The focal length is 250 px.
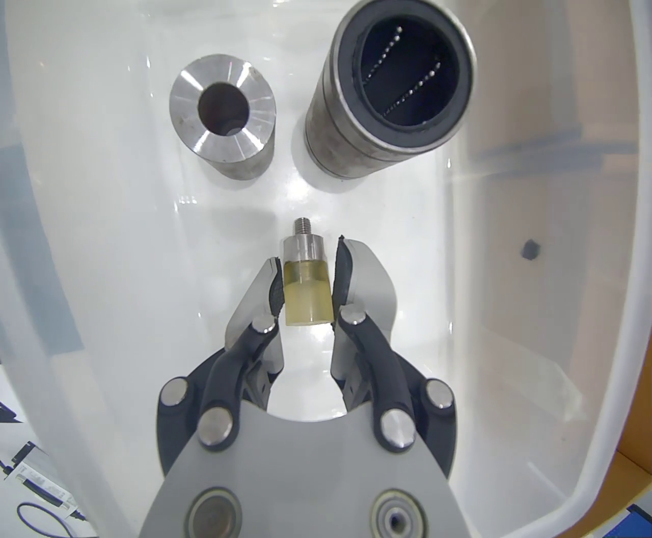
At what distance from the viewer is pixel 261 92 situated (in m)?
0.086

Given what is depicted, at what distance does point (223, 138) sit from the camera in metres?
0.087

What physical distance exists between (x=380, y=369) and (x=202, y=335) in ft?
0.396

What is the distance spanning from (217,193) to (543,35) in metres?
0.170

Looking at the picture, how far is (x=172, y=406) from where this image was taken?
0.214 ft

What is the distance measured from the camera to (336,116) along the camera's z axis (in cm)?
7.8

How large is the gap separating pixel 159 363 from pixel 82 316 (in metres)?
0.052

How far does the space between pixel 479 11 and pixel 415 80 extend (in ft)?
0.249

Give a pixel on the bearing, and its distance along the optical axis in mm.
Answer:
(390,86), 106 mm

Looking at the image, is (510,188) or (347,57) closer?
(347,57)

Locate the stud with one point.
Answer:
(307, 285)

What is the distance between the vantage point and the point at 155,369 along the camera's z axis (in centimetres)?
15.1

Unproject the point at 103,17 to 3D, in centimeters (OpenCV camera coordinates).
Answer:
(-10.9, -12.5, 11.0)

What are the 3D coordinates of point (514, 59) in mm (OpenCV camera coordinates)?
(95, -95, 103)

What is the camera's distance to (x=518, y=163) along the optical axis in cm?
11.3

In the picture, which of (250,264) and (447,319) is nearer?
(250,264)

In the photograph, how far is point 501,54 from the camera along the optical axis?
0.108 m

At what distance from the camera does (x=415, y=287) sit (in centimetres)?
16.6

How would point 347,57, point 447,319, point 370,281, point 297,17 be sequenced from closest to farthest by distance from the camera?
point 347,57 < point 370,281 < point 297,17 < point 447,319

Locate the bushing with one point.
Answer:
(222, 125)
